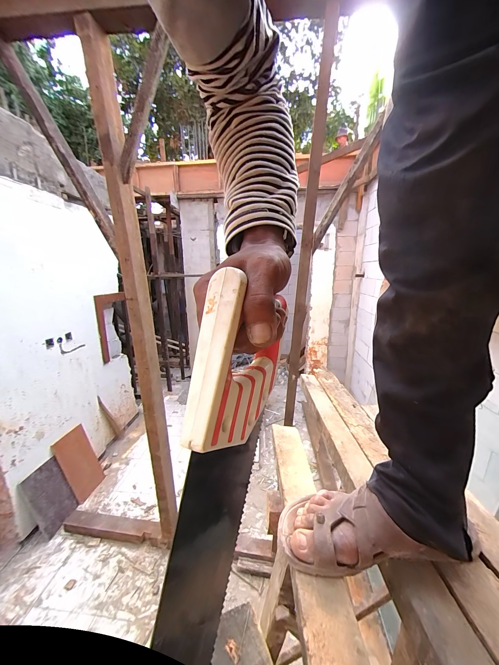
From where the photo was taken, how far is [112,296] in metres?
2.574

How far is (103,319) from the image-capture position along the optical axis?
7.990 ft

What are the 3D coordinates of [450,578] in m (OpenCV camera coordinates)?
(0.245, 0.300, 0.302)

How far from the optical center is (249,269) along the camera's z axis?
0.614 feet

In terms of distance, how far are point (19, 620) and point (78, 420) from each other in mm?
1143

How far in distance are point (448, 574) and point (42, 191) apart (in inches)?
102.46

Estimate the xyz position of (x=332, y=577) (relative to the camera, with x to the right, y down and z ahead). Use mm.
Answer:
(101, 299, 302)

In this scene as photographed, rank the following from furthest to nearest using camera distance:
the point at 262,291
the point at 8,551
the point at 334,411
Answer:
the point at 8,551
the point at 334,411
the point at 262,291

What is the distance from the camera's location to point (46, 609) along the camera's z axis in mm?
1372

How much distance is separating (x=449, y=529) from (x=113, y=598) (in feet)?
6.560

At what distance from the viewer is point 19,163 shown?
5.113ft

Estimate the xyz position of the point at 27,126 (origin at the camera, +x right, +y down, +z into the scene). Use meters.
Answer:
(-1.430, -1.329, 1.599)

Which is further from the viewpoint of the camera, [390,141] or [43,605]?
[43,605]

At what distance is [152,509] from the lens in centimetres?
192.0

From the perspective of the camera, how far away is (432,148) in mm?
262

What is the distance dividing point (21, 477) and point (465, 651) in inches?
92.12

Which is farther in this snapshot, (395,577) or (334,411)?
(334,411)

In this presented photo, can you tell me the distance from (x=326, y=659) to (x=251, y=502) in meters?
2.000

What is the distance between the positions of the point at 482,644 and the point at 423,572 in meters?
0.065

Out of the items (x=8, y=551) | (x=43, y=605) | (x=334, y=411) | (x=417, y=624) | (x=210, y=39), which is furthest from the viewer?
(x=8, y=551)

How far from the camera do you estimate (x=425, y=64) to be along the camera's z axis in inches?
10.74

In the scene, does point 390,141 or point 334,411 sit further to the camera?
point 334,411

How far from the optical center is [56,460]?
6.261 ft
